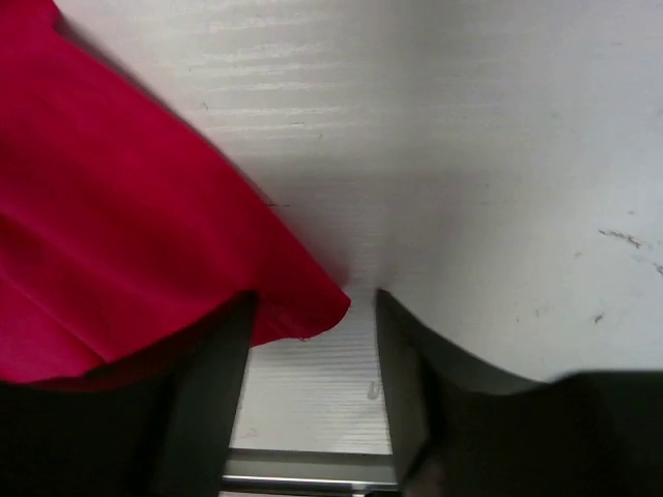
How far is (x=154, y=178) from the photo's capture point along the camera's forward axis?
0.391 ft

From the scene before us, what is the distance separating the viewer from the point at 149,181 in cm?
11.9

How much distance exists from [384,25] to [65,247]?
0.116 meters

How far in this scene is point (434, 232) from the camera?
0.415ft

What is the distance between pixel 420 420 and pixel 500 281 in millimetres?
79

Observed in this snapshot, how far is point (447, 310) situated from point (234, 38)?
109 mm

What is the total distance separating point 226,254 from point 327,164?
0.044 meters

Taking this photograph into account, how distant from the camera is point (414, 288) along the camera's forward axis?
0.461ft

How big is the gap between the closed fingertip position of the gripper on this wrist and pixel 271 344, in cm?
3.1

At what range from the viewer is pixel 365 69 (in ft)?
0.325

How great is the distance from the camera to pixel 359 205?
122 mm

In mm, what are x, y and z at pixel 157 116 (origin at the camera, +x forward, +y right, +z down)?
(108, -47, -37)

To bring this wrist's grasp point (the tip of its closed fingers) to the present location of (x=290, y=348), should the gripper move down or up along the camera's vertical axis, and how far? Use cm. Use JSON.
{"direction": "down", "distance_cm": 2.2}

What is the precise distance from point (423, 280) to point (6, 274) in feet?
0.455

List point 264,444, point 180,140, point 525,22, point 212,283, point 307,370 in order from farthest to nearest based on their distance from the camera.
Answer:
point 264,444
point 307,370
point 212,283
point 180,140
point 525,22

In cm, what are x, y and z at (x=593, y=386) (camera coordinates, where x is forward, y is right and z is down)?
(3.3, 2.1, 1.1)

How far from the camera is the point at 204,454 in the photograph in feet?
0.290

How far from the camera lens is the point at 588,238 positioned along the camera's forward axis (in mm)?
124

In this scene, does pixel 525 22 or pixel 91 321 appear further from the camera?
pixel 91 321

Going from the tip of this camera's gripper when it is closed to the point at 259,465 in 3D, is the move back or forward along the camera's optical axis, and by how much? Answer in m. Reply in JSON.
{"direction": "forward", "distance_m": 0.075}

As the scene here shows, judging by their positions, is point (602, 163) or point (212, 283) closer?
point (602, 163)

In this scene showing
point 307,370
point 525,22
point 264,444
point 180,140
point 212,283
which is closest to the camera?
point 525,22

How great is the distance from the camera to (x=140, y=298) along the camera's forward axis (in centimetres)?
14.0

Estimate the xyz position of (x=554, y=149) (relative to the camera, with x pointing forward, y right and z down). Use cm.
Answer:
(10.8, 6.0, -2.8)

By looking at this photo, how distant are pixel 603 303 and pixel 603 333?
0.052ft

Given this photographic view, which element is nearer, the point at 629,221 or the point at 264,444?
the point at 629,221

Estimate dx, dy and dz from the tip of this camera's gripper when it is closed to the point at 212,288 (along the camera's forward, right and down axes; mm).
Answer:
(-11, -34, -5)
